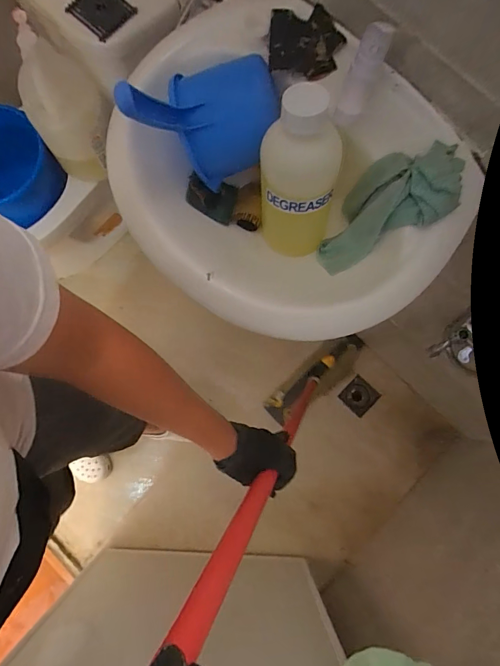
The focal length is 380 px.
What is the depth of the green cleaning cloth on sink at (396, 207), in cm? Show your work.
Edge pixels: (319, 245), (463, 170)
Physical size ~ 22.0 cm
Size in the image = sqrt((463 - 319)**2 + (245 - 170)**2) = 162 px
Distance from the camera = focal length * physical size / size in the image = 380 * 22.0 / 162 = 51.6 cm
